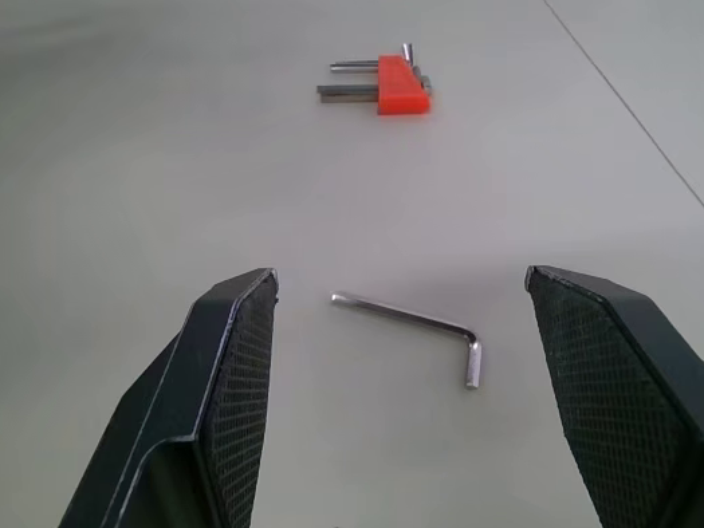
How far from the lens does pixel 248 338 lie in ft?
0.256

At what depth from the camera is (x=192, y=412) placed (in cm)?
6.0

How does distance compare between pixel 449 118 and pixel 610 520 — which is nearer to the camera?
pixel 610 520

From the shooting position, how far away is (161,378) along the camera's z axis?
6.4 centimetres

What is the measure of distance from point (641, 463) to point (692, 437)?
0.010m

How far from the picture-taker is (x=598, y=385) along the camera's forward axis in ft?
0.253

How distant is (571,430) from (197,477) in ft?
0.193

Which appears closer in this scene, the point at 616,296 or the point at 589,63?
the point at 616,296

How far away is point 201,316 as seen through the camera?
0.073 m

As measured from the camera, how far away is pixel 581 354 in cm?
8.3

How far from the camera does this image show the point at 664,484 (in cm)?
6.3

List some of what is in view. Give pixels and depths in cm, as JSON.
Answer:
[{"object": "key", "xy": [416, 319], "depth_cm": 23.3}]

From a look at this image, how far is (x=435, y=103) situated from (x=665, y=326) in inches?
10.80

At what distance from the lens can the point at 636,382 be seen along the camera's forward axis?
6.8 cm

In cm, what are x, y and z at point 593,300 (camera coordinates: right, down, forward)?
(3.6, 0.5, 8.0)

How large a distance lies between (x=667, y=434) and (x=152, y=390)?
0.060 meters

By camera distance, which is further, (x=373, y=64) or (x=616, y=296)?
(x=373, y=64)

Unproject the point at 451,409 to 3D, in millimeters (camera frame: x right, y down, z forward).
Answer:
(37, 55, 203)
